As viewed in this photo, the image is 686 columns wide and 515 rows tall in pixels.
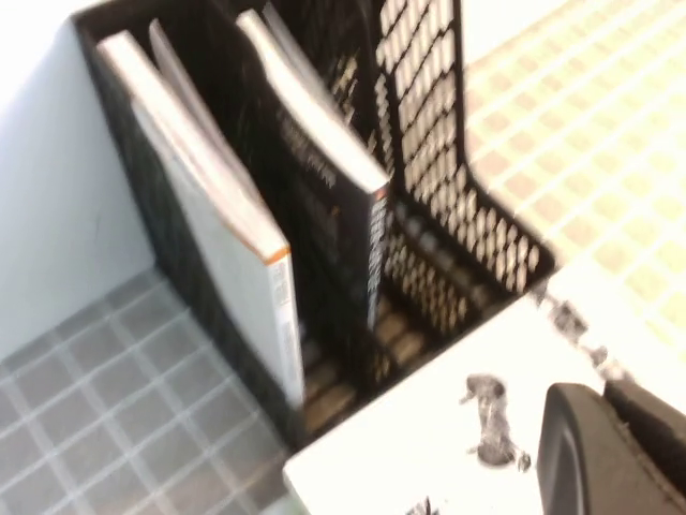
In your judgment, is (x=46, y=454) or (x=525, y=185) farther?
(x=525, y=185)

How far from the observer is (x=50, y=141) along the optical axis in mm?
483

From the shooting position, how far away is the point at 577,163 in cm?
77.6

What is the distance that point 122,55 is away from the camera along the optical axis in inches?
15.82

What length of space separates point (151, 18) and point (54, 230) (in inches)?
7.76

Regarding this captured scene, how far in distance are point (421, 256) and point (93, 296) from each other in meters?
0.315

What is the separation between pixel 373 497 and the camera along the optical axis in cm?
40.1

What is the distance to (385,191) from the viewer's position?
14.77 inches

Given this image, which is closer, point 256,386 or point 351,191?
point 351,191

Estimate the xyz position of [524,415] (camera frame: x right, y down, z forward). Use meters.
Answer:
(0.126, 0.101, 0.440)

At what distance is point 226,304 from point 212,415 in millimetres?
149

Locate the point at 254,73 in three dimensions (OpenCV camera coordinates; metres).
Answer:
(-0.055, -0.127, 0.427)

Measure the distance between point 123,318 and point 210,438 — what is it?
15.7 centimetres

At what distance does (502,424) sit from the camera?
43.6 cm

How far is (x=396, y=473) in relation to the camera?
16.19 inches

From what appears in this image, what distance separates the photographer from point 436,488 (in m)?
0.406

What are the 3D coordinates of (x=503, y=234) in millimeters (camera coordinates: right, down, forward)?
(148, -29, 584)

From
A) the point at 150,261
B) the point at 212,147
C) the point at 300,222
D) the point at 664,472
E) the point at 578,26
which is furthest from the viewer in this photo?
the point at 578,26

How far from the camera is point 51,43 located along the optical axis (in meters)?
0.435

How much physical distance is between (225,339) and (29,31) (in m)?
0.267

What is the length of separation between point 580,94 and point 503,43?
0.124 m

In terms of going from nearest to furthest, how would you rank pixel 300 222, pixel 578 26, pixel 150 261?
pixel 300 222, pixel 150 261, pixel 578 26

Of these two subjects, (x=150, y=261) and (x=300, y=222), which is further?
(x=150, y=261)
